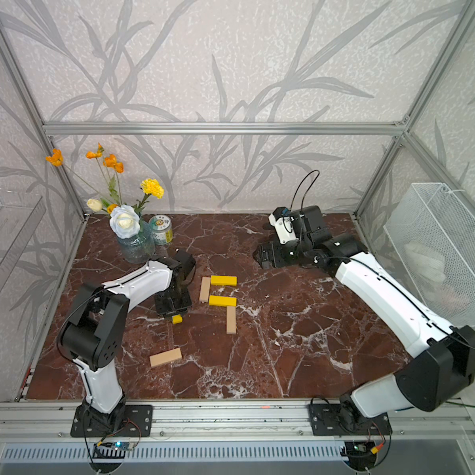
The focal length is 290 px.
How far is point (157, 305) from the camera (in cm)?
83.2
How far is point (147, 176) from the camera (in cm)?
113.7
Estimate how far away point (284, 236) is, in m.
0.722
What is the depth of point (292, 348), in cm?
87.6
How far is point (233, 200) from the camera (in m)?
1.231
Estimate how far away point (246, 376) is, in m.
0.825
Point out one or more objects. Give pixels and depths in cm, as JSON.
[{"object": "artificial flower bouquet", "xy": [125, 222], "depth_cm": 75.6}, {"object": "blue glass vase", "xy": [133, 249], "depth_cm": 108.6}, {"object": "small printed tin can", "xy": [160, 226], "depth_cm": 107.6}]
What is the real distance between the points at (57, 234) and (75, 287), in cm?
22.9
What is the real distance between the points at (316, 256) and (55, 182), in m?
0.966
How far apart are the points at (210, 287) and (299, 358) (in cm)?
35.1
